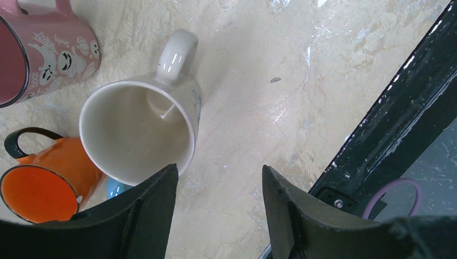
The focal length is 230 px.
1. Suppose a light puff of air blows the white mug at (143, 140) slightly toward the camera's left. Do the white mug at (143, 140) and the orange mug at (48, 185) end up closer together or further apart?
A. closer together B. further apart
A
2. If the white mug at (143, 140) had to be moved to sit on the centre marker, should it go left or right?
A. left B. right
B
3. From which side should air be blown at the orange mug at (48, 185) to move it toward the photo's middle, left or right?
A. right B. left
B
4. Which of the white mug at (143, 140) or the pink mug at (49, 51) would a wiper moving upward from the image's bottom border reach sooner?
A. the pink mug B. the white mug
B
5. If this photo were placed immediately to the right of another photo, would the pink mug at (49, 51) be closer to the join than to this photo's outer edge?
A. no B. yes
B
